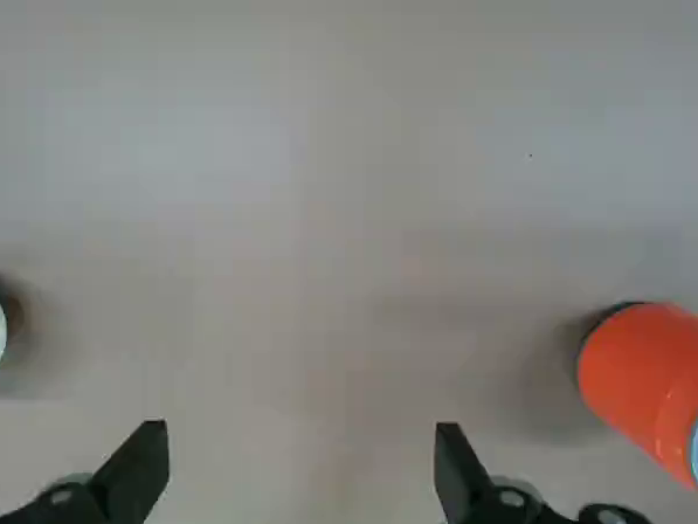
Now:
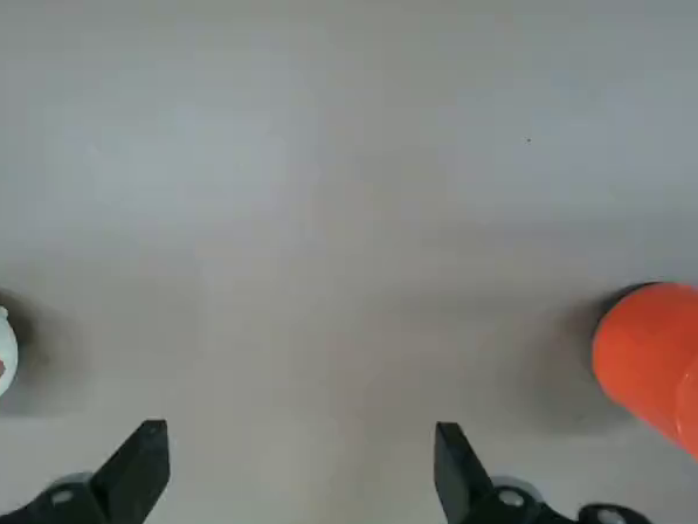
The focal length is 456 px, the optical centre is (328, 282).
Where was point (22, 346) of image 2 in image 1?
[12, 327]
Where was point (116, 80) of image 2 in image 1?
[124, 65]
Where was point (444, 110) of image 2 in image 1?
[450, 119]
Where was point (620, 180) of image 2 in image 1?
[617, 200]
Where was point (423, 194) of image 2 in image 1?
[424, 201]
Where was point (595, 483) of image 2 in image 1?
[573, 494]
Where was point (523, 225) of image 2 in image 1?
[519, 237]
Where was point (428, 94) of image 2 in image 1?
[435, 102]
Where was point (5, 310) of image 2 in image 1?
out of view
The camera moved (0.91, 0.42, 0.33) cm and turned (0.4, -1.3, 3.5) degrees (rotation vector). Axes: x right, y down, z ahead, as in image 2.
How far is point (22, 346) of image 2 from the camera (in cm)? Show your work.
Match in image 1: (12, 327)
Lens distortion: small
Corrected for the turn = (12, 327) rotated by (-0.4, 1.3, -3.5) degrees = (30, 348)
Shift in x = 30 - 22 = 8 px, too small to triangulate
Depth ~ 64.7 cm
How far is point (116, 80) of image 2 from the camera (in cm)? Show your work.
Match in image 1: (124, 65)
Lens distortion: small
Corrected for the turn = (124, 65) rotated by (-0.4, 1.3, -3.5) degrees = (124, 83)
Shift in x = 124 - 116 = 8 px, too small to triangulate
Depth ~ 57.6 cm
